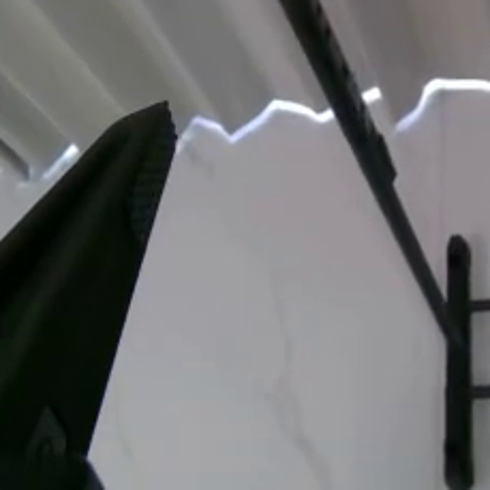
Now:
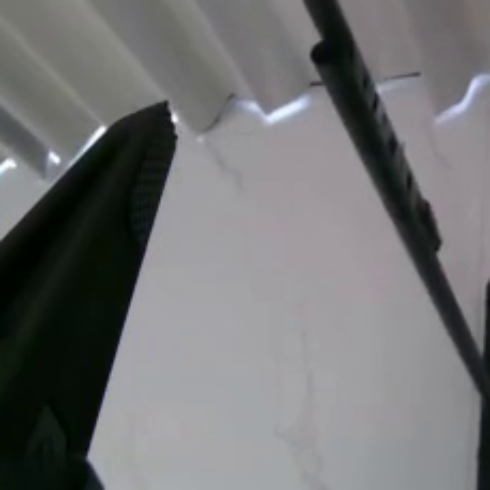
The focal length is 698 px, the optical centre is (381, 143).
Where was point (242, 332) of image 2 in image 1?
[221, 308]
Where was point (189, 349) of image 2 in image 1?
[170, 328]
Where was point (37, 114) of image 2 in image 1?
[14, 128]
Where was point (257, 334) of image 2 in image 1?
[235, 309]
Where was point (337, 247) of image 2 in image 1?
[306, 224]
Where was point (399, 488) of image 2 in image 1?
[374, 432]
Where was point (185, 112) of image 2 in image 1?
hidden
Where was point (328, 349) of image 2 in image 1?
[303, 316]
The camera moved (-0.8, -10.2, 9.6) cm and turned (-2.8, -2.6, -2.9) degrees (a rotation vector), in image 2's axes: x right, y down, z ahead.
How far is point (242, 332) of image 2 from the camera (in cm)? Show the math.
Match in image 1: (221, 308)
Lens distortion: small
Corrected for the turn = (221, 308) rotated by (2.8, 2.6, 2.9) degrees = (248, 264)
Shift in y = 264 - 332 = -68 px
Pixels from centre = 264 - 143 = 121 px
Depth = (focal length × move down - pixels from centre × move ahead) / shift = (698 × (-10.2) - 121 × 9.6) / (-68) = (-7119.6 - 1161.6) / (-68) = -8281.2 / (-68) = 121.8 cm
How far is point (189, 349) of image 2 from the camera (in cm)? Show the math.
Match in image 1: (170, 328)
Lens distortion: small
Corrected for the turn = (170, 328) rotated by (2.8, 2.6, 2.9) degrees = (198, 280)
Shift in y = 280 - 349 = -69 px
Pixels from centre = 280 - 143 = 137 px
Depth = (focal length × move down - pixels from centre × move ahead) / shift = (698 × (-10.2) - 137 × 9.6) / (-69) = (-7119.6 - 1315.2) / (-69) = -8434.8 / (-69) = 122.2 cm
